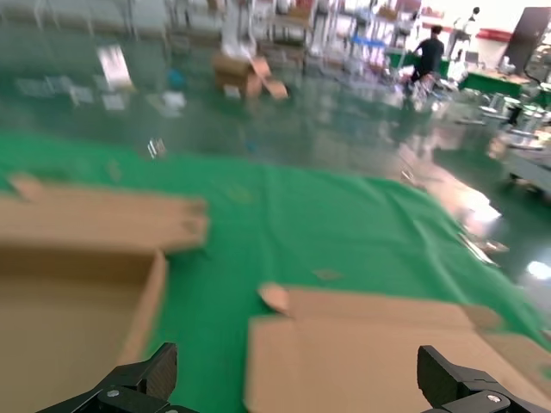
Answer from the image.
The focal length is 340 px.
The distance separating the surface at <152, 41> and the surface at <106, 15> is roughly 0.9 m.
Depth-wise, of the surface at <106, 15> and the surface at <454, 201>, the nearer is the surface at <454, 201>.
The front-to-back separation from the surface at <211, 366> back to the surface at <152, 41> is 6.0 m.
